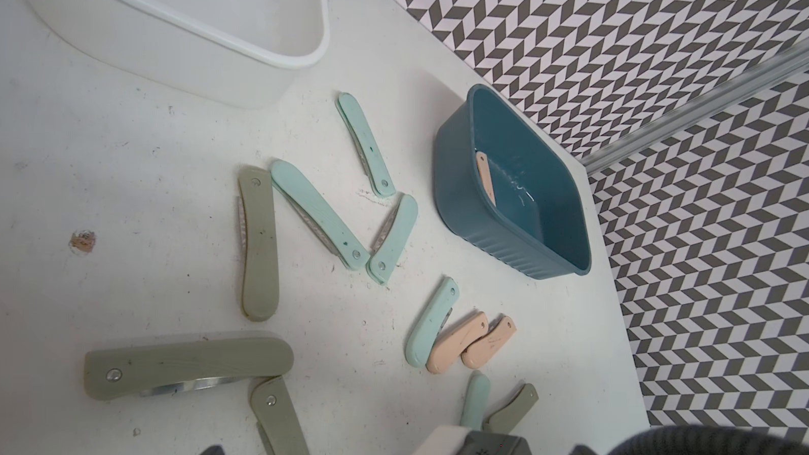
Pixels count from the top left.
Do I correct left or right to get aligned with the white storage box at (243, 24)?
Left
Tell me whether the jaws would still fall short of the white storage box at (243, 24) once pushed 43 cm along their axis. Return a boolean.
False
